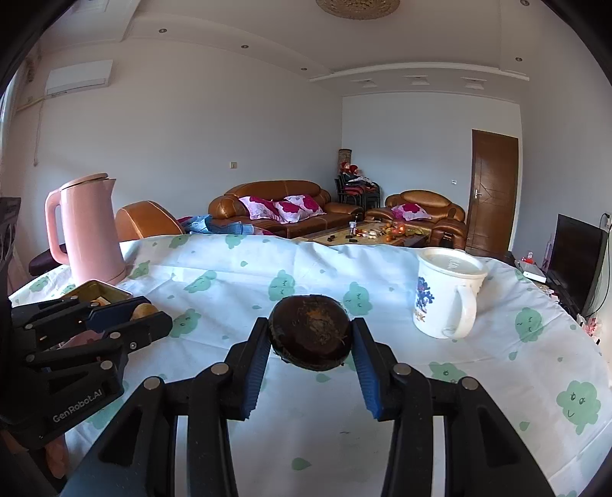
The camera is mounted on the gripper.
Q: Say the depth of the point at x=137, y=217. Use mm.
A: 1150 mm
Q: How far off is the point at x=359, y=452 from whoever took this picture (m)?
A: 0.129 m
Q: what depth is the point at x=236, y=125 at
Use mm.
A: 2617 mm
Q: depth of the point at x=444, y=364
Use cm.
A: 21.2 cm
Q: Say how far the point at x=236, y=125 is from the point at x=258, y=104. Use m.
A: 0.531 m
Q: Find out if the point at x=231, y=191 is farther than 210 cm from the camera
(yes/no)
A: yes
